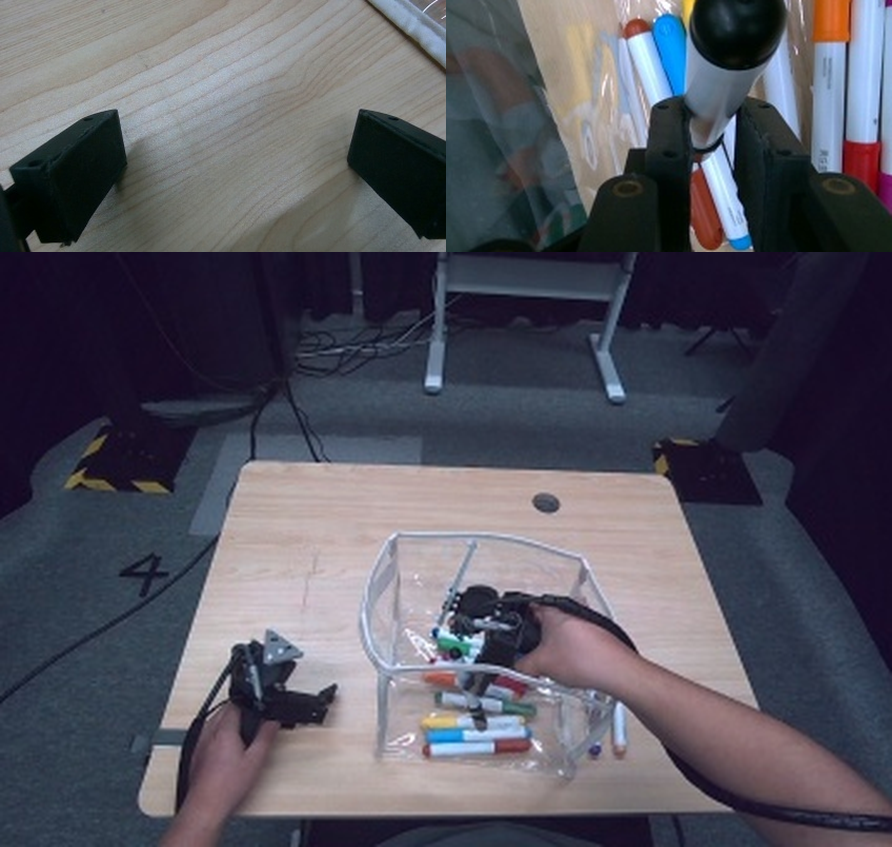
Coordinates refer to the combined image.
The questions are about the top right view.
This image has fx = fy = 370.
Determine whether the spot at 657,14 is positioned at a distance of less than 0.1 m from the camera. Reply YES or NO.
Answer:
NO
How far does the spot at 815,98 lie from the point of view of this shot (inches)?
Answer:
7.2 in or so.
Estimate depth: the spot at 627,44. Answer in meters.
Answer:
Depth: 0.202 m.
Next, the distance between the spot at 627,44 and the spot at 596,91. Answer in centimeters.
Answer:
Around 3.9 cm, point to point.
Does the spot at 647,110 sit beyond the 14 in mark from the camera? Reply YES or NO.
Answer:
NO
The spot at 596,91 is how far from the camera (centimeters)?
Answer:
Roughly 22.5 cm.
